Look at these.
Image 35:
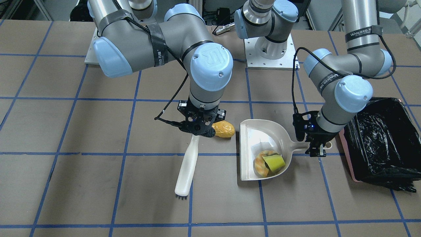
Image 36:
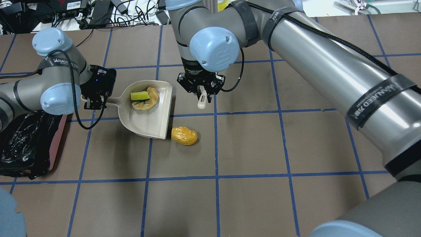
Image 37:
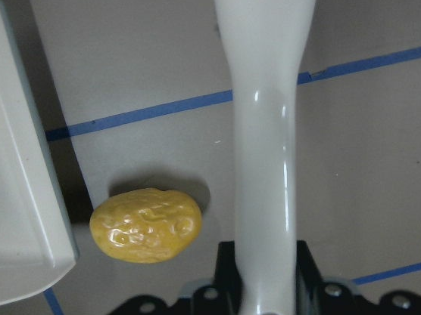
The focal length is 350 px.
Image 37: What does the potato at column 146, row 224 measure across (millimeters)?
63 mm.

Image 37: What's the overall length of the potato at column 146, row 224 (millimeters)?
93 mm.

